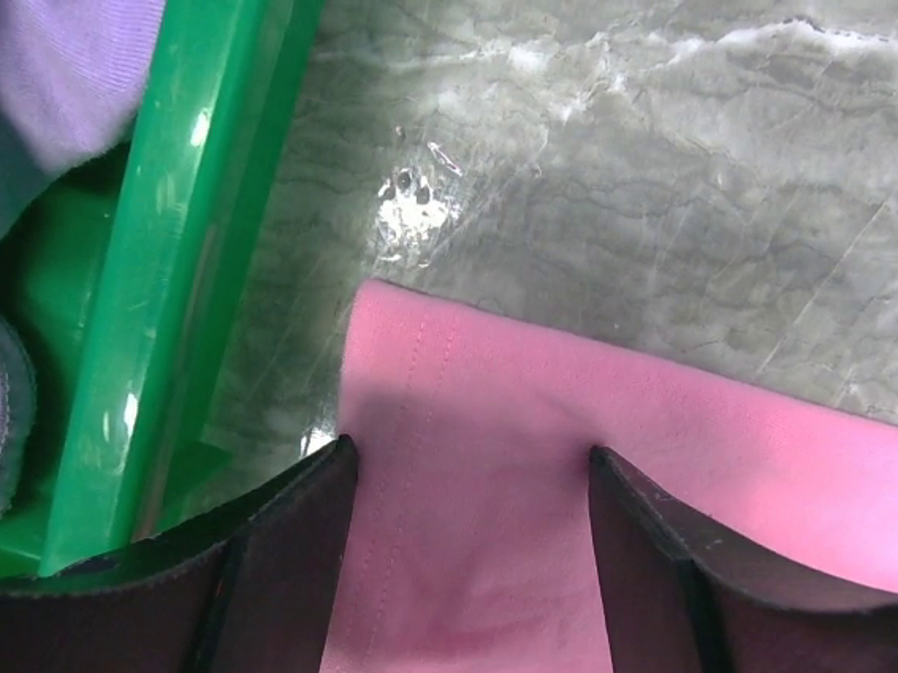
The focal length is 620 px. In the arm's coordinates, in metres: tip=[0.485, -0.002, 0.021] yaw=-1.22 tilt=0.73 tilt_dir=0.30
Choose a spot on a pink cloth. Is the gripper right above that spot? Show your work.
Pink cloth: at (468, 650)
Spot straight below the gripper: (470, 457)
Gap right in the image ≈ -0.001 m
Gap up in the image ≈ -0.049 m
Image right, in the arm's axes = (cos(yaw), sin(yaw)) = (cos(-1.22), sin(-1.22)) = (0.344, -0.939)
Image up, in the arm's axes = (-sin(yaw), cos(yaw)) = (0.939, 0.344)
Move = gap right × image right + gap up × image up = -0.001 × (0.344, -0.939) + (-0.049) × (0.939, 0.344) = (-0.046, -0.016) m
New position = tip + move = (0.485, -0.002) + (-0.046, -0.016) = (0.439, -0.018) m
Distance to move = √((-0.046)² + (-0.016)²) = 0.049 m
Lined up (within 0.02 m)? 0.049 ≥ 0.02, so no
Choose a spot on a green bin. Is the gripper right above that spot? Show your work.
Green bin: at (119, 277)
Spot straight below the gripper: (470, 457)
Gap right in the image ≈ -0.048 m
Gap up in the image ≈ 0.041 m
Image right, in the arm's axes = (cos(yaw), sin(yaw)) = (cos(-1.22), sin(-1.22)) = (0.344, -0.939)
Image up, in the arm's axes = (-sin(yaw), cos(yaw)) = (0.939, 0.344)
Move = gap right × image right + gap up × image up = -0.048 × (0.344, -0.939) + 0.041 × (0.939, 0.344) = (0.022, 0.059) m
New position = tip + move = (0.485, -0.002) + (0.022, 0.059) = (0.507, 0.057) m
Distance to move = √(0.022² + 0.059²) = 0.063 m
Lined up (within 0.02 m)? 0.063 ≥ 0.02, so no
